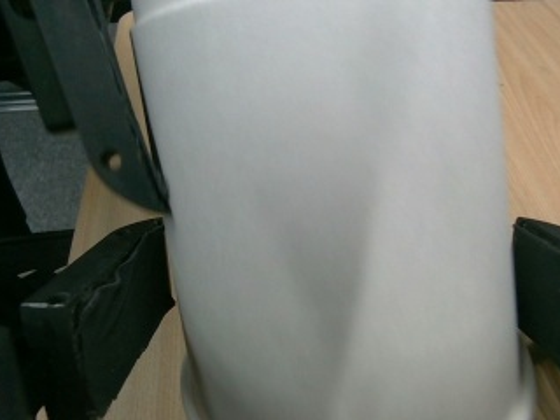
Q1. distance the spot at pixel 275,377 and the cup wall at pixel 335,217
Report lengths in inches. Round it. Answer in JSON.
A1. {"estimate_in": 1}

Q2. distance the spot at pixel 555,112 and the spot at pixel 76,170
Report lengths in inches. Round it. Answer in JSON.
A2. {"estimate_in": 38}

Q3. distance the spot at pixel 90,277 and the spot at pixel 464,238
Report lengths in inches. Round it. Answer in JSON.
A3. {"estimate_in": 2}

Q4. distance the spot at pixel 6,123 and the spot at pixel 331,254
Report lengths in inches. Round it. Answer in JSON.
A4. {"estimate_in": 49}

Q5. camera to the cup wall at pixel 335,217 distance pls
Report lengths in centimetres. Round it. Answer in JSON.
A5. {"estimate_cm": 5}

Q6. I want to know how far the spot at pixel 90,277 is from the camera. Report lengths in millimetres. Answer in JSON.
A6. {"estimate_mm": 64}

